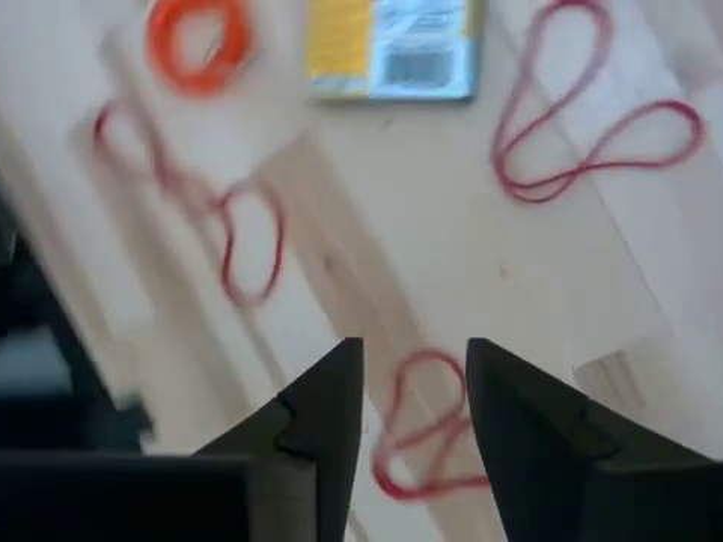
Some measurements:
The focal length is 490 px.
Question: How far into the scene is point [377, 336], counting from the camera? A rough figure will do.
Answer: Roughly 23 centimeters.

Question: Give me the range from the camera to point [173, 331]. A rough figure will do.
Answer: Roughly 27 centimeters.

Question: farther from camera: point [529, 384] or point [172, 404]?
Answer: Point [172, 404].

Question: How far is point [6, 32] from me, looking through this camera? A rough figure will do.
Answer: Roughly 27 centimeters.

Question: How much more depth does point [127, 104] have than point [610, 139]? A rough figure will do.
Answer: Roughly 6 centimeters.

